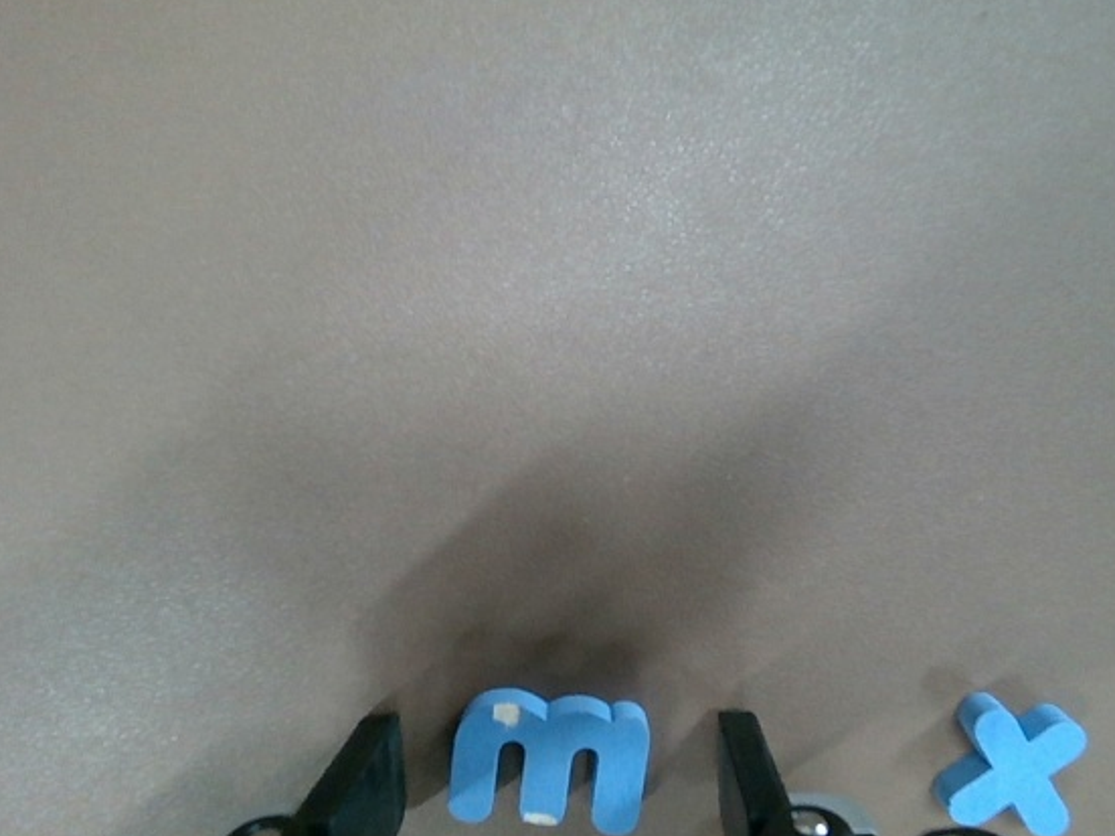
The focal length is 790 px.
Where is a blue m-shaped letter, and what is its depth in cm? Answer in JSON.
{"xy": [573, 725], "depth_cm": 14.5}
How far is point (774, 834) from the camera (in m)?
0.11
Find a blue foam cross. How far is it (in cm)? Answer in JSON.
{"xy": [1022, 749], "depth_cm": 15.0}
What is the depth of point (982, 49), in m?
0.14
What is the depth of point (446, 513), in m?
0.15
